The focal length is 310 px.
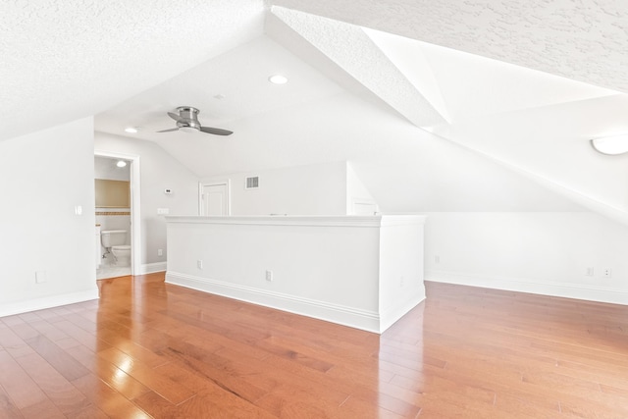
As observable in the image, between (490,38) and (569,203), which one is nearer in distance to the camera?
(490,38)

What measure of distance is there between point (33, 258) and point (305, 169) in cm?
371

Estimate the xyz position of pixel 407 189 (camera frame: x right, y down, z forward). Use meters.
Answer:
(1.47, -0.31, 4.86)

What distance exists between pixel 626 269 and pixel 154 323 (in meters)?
5.44

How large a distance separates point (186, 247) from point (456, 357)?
378 cm

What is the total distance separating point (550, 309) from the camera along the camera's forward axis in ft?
11.7

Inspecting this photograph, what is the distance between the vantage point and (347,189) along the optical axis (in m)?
4.79

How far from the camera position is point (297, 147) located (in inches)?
190

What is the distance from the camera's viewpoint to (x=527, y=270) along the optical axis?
14.3 feet

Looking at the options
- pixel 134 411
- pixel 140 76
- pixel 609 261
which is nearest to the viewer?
pixel 134 411

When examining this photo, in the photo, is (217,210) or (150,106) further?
(217,210)

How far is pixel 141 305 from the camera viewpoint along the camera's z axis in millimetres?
3664

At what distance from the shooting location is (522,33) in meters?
1.10

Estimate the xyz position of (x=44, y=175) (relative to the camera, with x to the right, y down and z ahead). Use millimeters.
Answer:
(-3179, -405, 3648)

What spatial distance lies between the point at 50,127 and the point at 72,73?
2505mm

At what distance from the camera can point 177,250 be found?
15.6 feet

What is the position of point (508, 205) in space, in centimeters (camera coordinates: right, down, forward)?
(275, -6, 437)

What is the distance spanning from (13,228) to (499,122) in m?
5.29

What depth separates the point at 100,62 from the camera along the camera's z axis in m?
1.64

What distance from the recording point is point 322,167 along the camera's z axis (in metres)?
5.04

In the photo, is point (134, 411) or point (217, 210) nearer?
point (134, 411)

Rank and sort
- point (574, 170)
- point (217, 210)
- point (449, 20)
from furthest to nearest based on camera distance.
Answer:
point (217, 210), point (574, 170), point (449, 20)

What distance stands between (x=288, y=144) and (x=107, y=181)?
16.6ft
